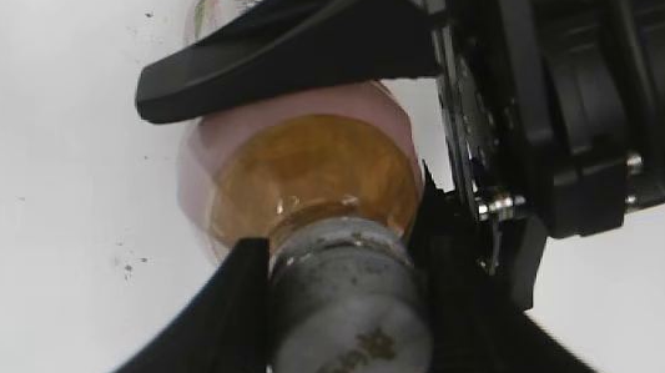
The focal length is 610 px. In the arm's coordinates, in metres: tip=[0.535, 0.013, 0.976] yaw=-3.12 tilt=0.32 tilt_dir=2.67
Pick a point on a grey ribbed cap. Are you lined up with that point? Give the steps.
Grey ribbed cap: at (354, 338)
Going straight down, the gripper lands at: (351, 291)
Gap right in the picture ≈ -0.006 m
Gap up in the picture ≈ 0.010 m (measured in the arm's xy plane; from this camera angle, the point appears below the landing spot)
Picture right, in the arm's axes = (cos(yaw), sin(yaw)) = (cos(-3.12), sin(-3.12)) = (-1.000, -0.022)
Picture up, in the arm's axes = (-sin(yaw), cos(yaw)) = (0.022, -1.000)
Move = gap right × picture right + gap up × picture up = -0.006 × (-1.000, -0.022) + 0.010 × (0.022, -1.000) = (0.006, -0.010) m
New position = tip + move = (0.535, 0.013) + (0.006, -0.010) = (0.541, 0.003) m
Distance to move = √(0.006² + (-0.010)²) = 0.012 m
Lined up (within 0.02 m)? 0.012 < 0.02, so yes
